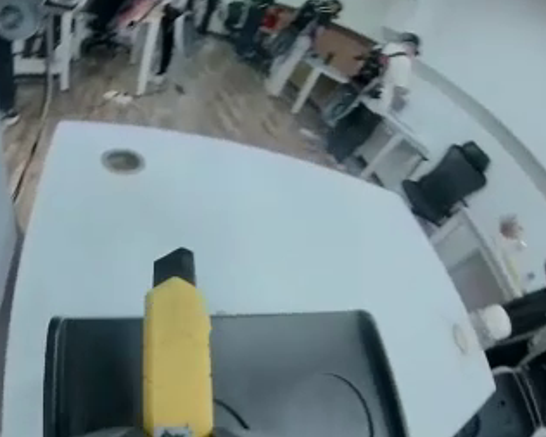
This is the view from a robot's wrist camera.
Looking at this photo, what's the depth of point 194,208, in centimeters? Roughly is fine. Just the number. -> 35
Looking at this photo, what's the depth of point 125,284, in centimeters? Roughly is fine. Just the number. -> 22
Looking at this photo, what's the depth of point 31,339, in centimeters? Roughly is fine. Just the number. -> 14
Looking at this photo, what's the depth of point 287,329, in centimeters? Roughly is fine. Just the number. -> 19
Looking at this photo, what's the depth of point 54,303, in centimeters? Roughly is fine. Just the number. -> 17
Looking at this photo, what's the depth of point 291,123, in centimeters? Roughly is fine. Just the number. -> 352
